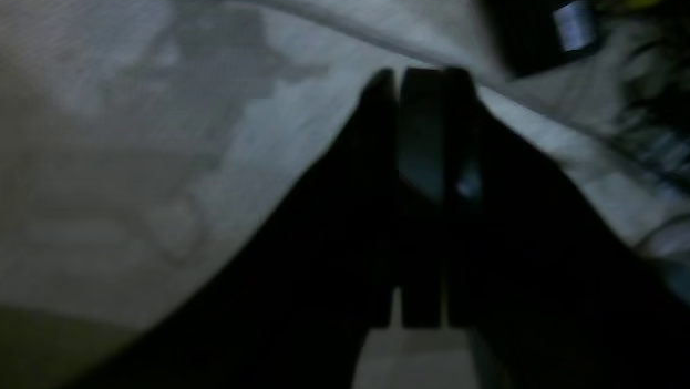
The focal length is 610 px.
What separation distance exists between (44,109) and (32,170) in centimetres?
8.1

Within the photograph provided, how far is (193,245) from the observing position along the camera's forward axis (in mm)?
830

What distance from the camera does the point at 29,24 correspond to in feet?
2.16

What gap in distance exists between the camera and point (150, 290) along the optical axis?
872mm

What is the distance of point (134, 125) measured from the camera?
72.6 cm

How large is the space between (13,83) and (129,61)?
0.12 m

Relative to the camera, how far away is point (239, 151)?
0.75 m

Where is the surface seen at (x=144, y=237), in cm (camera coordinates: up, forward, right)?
(-5.0, 81.8, -23.7)

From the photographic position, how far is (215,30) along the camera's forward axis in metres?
0.66

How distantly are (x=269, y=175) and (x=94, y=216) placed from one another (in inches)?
8.17

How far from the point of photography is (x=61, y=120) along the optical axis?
718 mm

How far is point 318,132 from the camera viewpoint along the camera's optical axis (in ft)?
2.42

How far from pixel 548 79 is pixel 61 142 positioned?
0.55m

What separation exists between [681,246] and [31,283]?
86.1 centimetres

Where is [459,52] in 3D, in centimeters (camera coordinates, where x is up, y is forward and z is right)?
(16.2, 67.5, 13.1)

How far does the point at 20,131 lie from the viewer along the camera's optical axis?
0.73 meters

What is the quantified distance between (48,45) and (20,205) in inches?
8.18

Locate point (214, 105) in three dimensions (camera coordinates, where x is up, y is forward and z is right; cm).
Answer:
(10.1, 71.5, -14.0)
